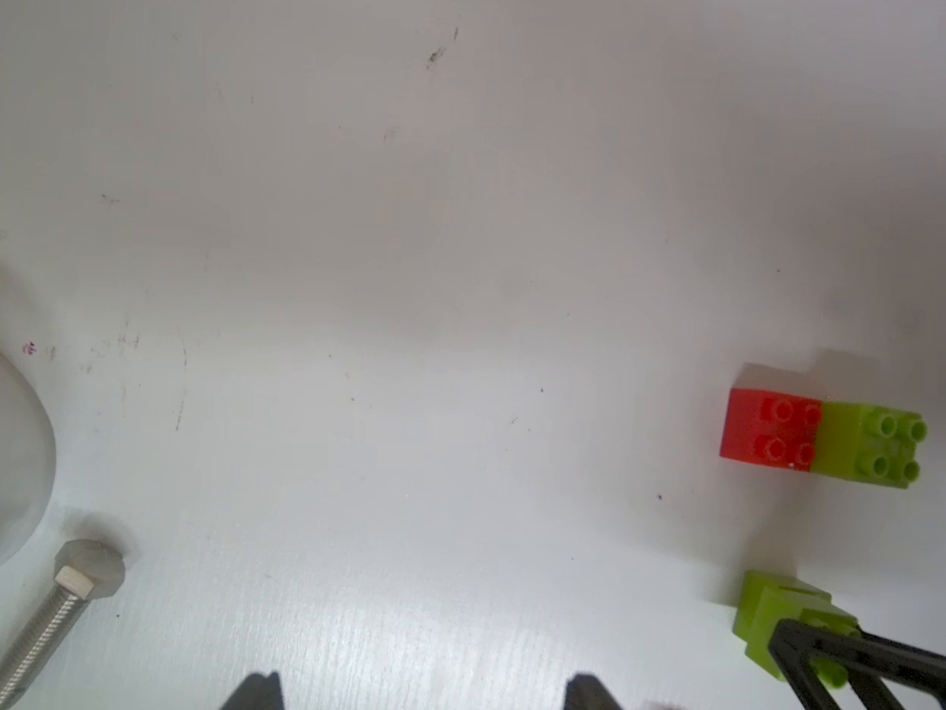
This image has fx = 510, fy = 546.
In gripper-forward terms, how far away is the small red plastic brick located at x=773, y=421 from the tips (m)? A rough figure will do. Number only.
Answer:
0.14
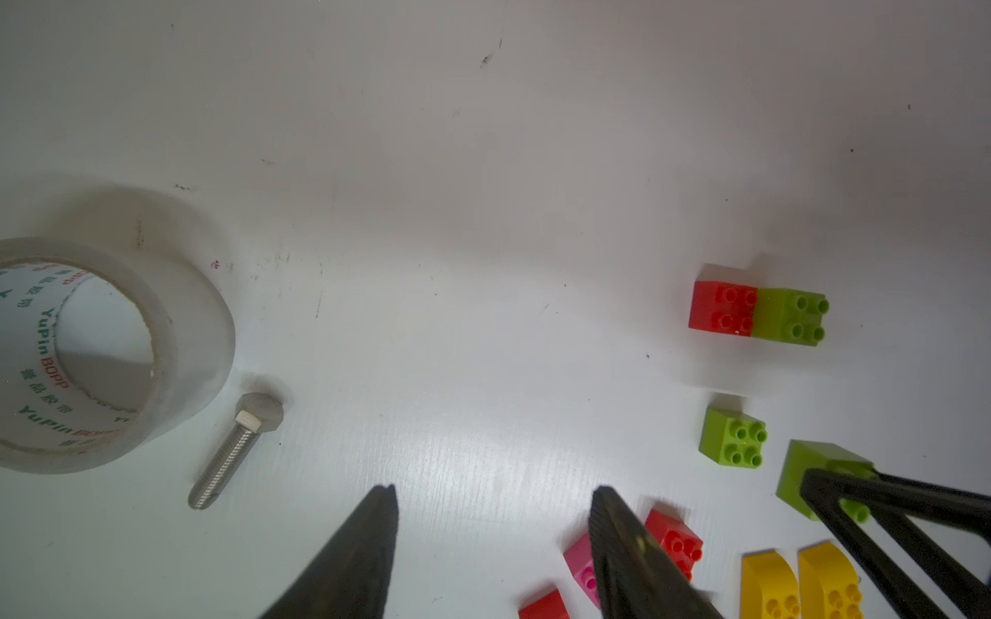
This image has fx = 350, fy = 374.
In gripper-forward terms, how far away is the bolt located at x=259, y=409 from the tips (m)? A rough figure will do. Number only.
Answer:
0.08
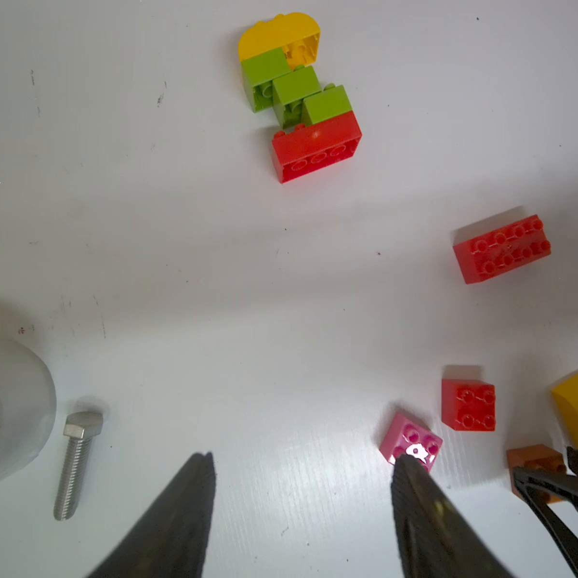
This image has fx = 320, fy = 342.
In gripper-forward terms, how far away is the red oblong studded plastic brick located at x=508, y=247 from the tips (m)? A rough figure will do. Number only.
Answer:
0.18
